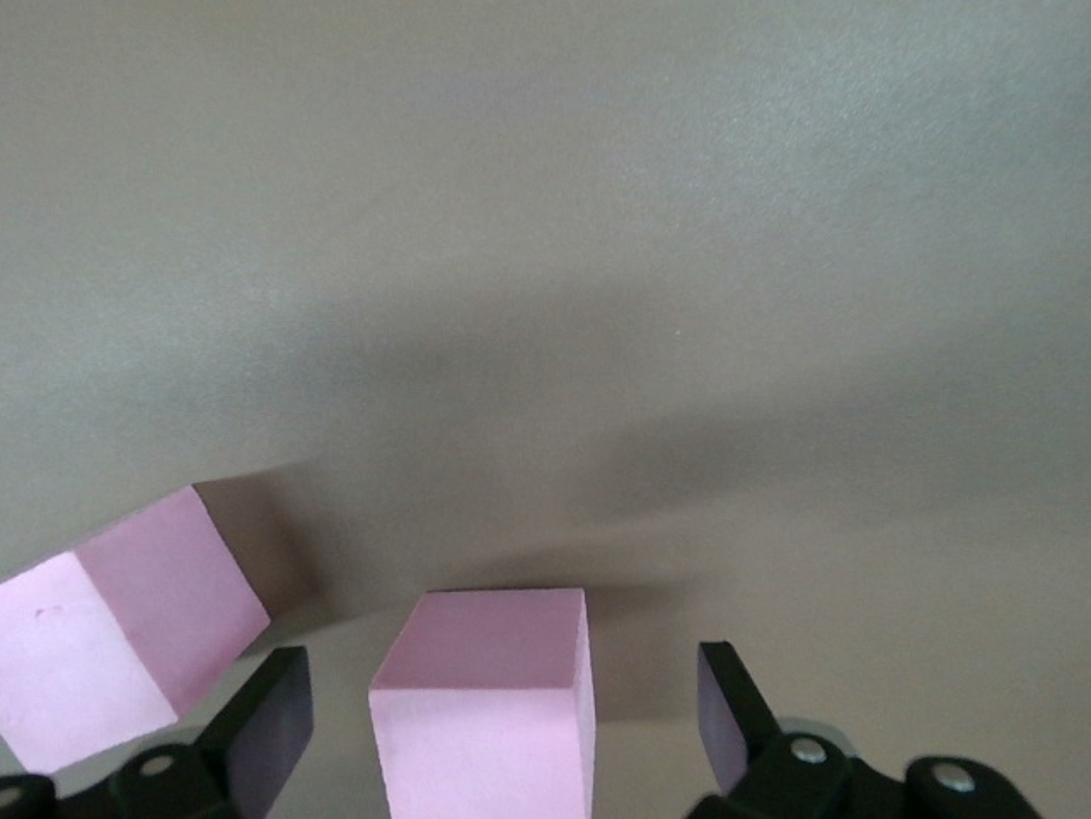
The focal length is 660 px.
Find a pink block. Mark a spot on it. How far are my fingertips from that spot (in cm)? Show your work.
Where the fingertips would meet: pixel (506, 652), depth ≈ 16.4 cm
Pink block: pixel (123, 627), depth ≈ 19.9 cm
Forward = object depth − fingertip depth = 19.9 − 16.4 = 3.5 cm
Right of the fingertips ≈ -11.9 cm
Down from the fingertips ≈ 0.6 cm
Total distance = √(forward² + right² + down²) = √(3.5² + (-11.9)² + 0.6²) = 12.4 cm
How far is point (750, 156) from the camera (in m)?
0.20
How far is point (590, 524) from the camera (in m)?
0.24
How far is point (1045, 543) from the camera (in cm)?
22.4
